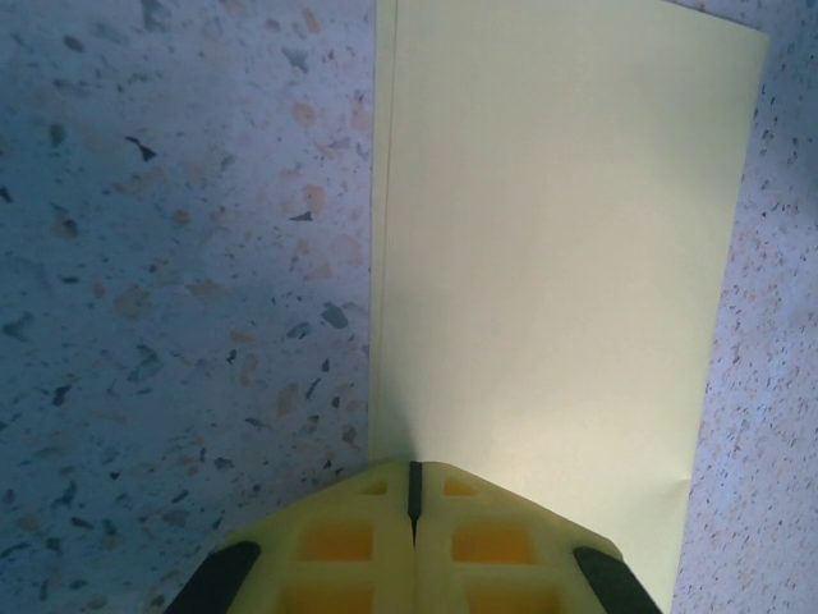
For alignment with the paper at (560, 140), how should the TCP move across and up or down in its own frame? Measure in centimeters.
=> 2.6 centimeters to the right / 5.9 centimeters up
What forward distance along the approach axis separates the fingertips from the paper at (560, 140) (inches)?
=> 1.1 inches
